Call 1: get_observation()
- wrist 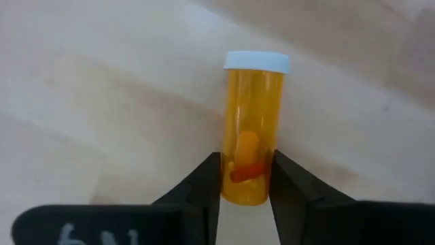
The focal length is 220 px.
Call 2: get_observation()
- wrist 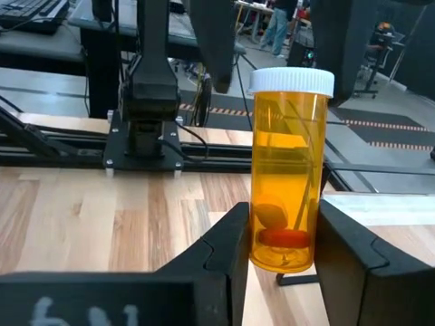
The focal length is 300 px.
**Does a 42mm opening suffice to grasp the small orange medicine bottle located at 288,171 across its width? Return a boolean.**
true

